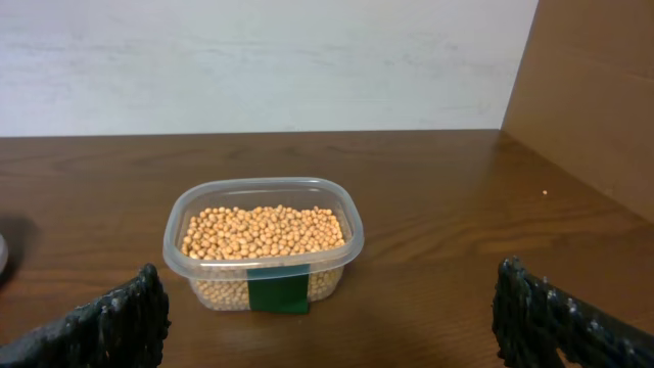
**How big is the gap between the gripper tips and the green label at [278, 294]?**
17.9 cm.

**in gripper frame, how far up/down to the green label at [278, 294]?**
Down 11.8 cm.

